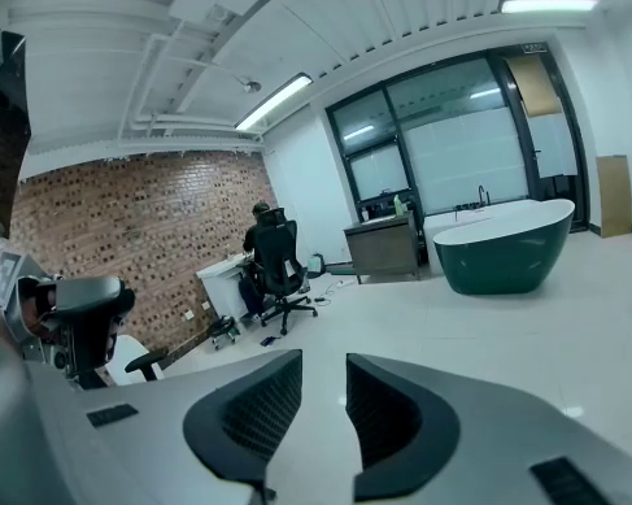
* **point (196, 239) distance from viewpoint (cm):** 233.4
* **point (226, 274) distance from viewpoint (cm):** 218.2
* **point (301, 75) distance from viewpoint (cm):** 161.9
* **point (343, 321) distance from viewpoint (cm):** 179.1
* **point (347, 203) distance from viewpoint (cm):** 284.9
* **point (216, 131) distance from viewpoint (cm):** 258.9
